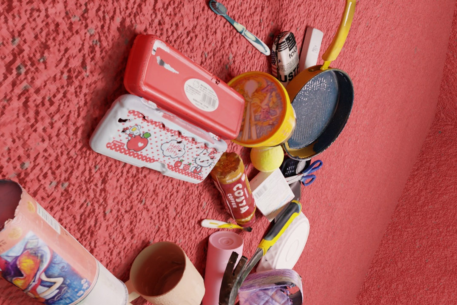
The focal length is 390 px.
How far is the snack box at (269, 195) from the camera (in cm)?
84.3
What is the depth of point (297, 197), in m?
0.970
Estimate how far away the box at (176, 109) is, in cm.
51.4
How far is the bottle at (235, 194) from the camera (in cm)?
70.7
